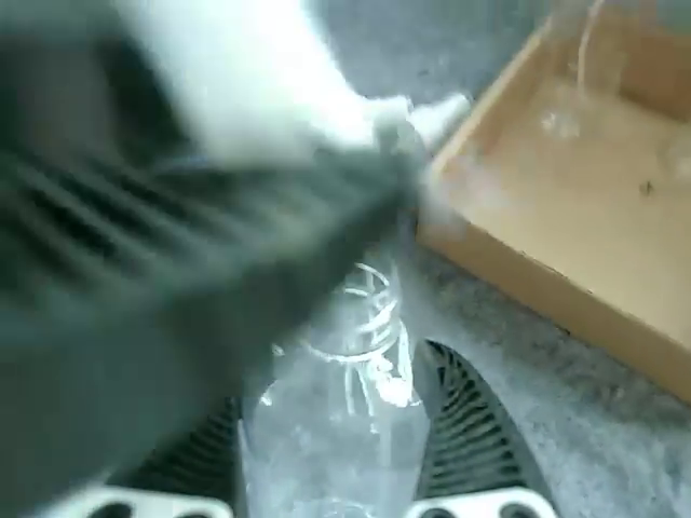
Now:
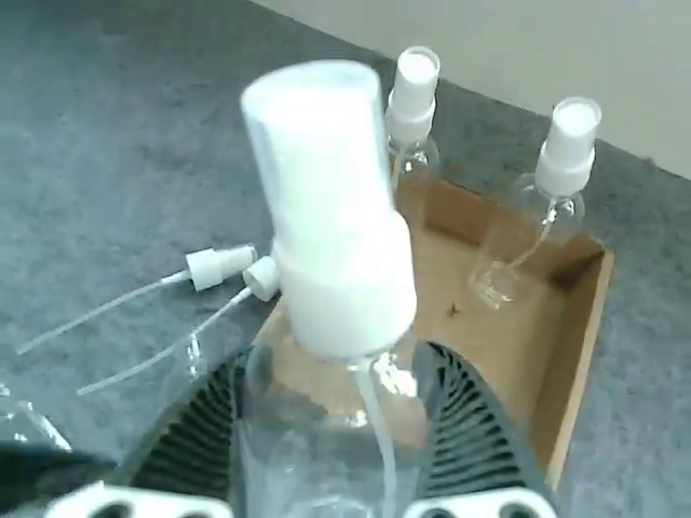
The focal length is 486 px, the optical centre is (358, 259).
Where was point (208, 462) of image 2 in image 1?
on the gripper
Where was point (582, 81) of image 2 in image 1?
out of view
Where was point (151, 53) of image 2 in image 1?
out of view
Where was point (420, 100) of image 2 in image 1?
out of view
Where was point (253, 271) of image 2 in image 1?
[412, 120]
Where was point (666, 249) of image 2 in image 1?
out of view
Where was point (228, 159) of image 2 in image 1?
[380, 14]
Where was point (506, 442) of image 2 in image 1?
on the gripper
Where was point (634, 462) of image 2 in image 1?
out of view
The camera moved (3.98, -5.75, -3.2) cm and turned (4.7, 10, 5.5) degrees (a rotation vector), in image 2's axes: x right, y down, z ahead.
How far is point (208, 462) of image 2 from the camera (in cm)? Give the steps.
Match in image 1: it moves with the camera, so can't triangulate
Depth by eye ≈ 8.3 cm
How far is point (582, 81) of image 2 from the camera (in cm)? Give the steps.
Match in image 1: out of view, so can't triangulate
Depth by eye ≈ 37.1 cm
